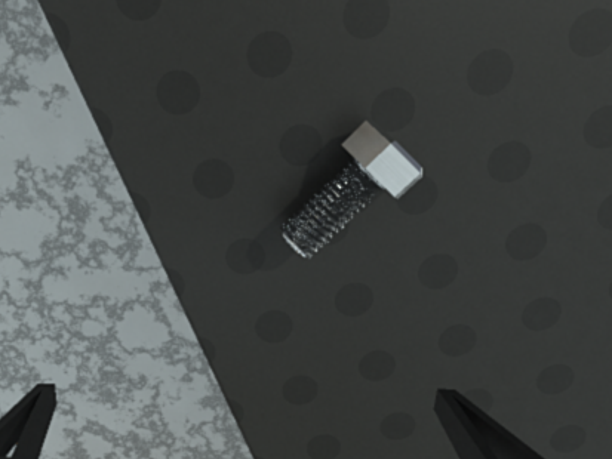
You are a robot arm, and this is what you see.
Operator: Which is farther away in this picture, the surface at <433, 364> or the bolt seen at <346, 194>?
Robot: The surface at <433, 364>.
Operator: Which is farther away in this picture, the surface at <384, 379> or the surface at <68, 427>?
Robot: The surface at <68, 427>.
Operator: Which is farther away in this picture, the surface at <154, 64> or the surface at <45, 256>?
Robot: The surface at <45, 256>.
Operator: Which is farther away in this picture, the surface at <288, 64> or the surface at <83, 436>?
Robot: The surface at <83, 436>.
